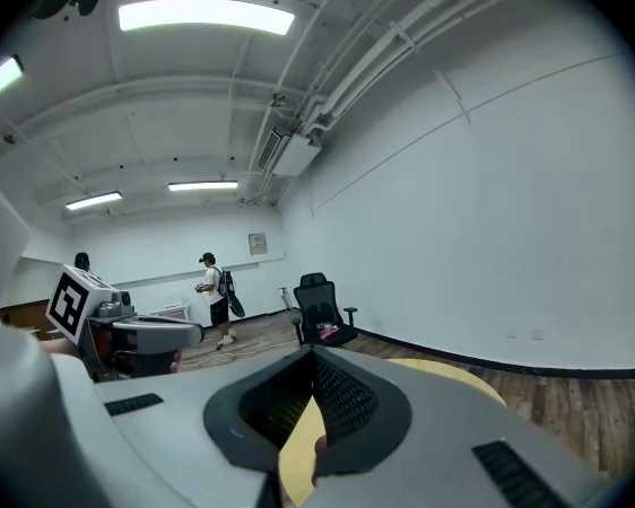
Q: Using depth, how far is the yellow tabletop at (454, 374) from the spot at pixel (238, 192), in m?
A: 4.52
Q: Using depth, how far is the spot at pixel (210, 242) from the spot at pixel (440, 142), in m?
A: 4.55
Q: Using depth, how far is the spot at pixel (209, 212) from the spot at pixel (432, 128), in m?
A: 4.57
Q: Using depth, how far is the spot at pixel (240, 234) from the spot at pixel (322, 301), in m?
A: 3.14
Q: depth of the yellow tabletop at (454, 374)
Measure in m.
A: 0.39
